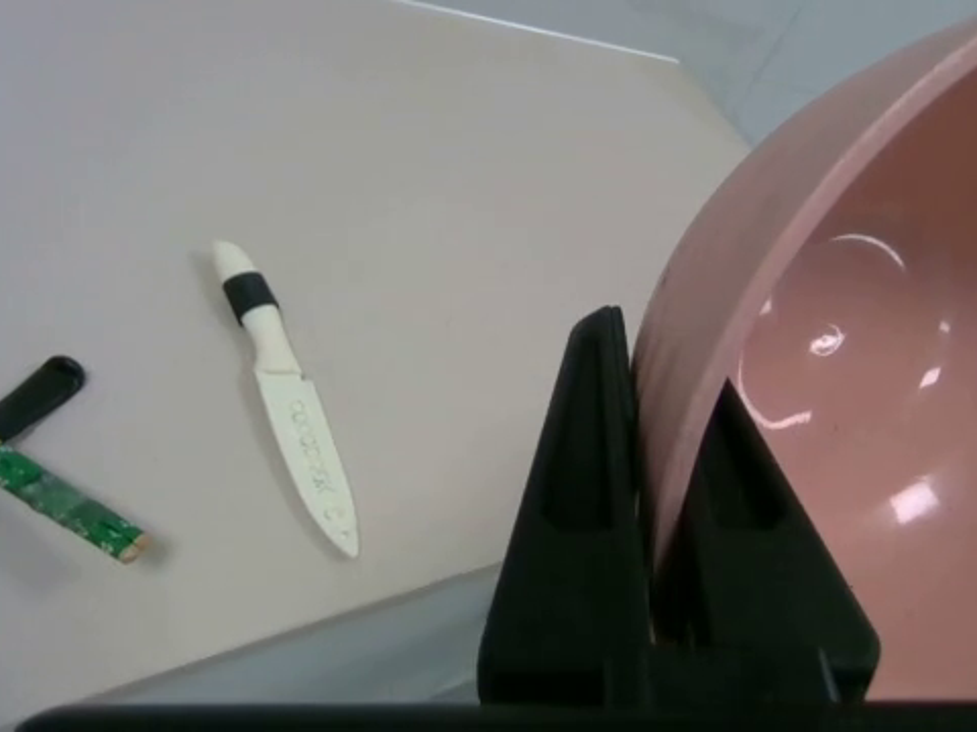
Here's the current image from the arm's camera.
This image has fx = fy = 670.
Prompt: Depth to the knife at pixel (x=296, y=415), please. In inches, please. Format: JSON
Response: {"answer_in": 13.6}

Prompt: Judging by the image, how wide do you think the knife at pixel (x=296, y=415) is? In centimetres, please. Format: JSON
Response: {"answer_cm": 2.5}

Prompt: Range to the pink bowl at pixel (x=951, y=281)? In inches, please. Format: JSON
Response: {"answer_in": 6.2}

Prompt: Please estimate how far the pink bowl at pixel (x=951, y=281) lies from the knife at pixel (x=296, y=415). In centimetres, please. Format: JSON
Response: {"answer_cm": 30.8}

